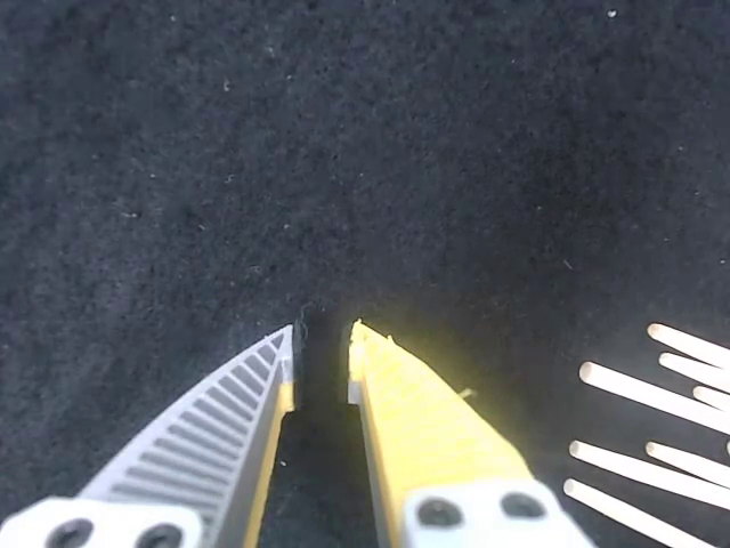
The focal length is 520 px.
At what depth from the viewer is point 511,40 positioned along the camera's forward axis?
13.6 cm

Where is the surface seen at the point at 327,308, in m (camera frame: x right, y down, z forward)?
(-0.006, 0.011, 0.135)

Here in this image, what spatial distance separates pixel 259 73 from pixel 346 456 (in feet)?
0.330

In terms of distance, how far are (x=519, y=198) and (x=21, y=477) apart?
14.5cm

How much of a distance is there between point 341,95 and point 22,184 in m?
0.079

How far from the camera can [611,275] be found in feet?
0.472

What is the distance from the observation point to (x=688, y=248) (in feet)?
0.481

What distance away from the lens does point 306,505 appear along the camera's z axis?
5.44 inches

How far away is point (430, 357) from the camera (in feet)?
0.456

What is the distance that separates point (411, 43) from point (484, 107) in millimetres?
25

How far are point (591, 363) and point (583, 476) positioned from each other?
0.032 metres

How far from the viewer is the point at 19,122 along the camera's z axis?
0.121 m

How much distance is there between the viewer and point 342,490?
13.9cm

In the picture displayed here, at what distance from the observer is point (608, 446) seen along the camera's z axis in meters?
0.148

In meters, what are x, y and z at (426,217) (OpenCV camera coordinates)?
(0.019, -0.013, 0.136)

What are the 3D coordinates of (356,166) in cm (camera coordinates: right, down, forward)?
(0.1, -2.6, 13.3)

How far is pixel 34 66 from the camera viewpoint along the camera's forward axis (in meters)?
0.121

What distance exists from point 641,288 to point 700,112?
0.168 feet
